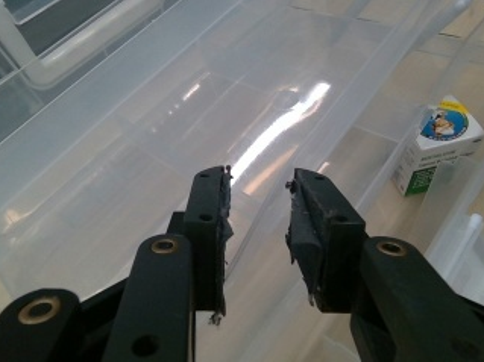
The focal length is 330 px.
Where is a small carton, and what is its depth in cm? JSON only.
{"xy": [448, 140], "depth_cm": 23.1}
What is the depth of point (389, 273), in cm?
6.4
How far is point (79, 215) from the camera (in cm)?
29.9
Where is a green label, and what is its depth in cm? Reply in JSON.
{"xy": [422, 176], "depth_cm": 26.0}
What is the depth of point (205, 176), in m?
0.111
